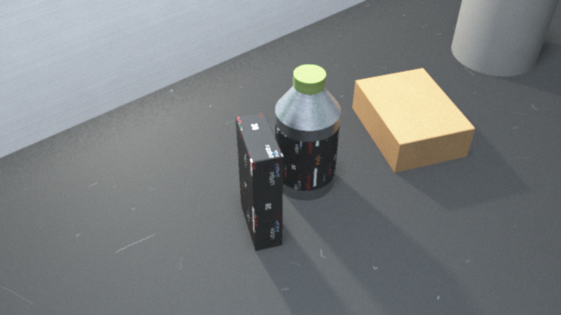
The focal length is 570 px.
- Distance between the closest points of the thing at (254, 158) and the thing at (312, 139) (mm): 21
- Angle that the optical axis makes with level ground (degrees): 43
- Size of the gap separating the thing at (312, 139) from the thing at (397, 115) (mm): 65
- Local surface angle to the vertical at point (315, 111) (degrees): 35
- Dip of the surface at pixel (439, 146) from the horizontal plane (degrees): 90
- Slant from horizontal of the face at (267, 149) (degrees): 0
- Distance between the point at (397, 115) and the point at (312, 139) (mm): 141
